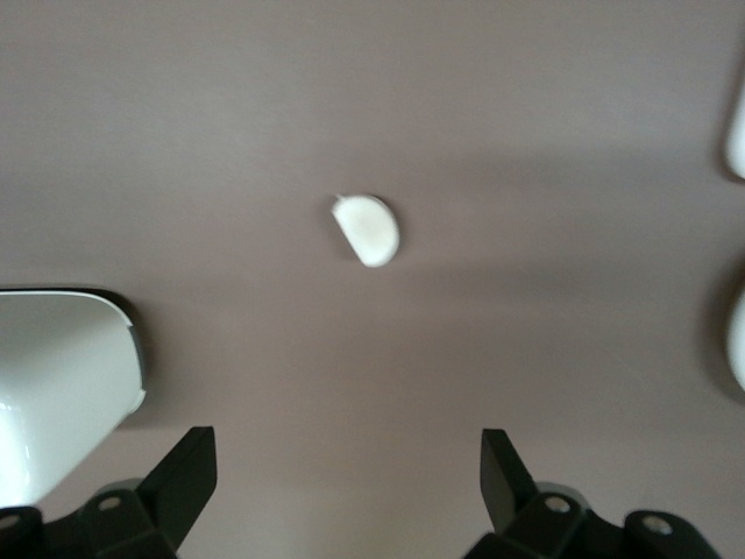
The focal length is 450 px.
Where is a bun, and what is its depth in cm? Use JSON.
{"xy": [368, 228], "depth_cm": 37.6}
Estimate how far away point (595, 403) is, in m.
0.462
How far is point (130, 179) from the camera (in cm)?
40.1
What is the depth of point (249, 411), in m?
0.467
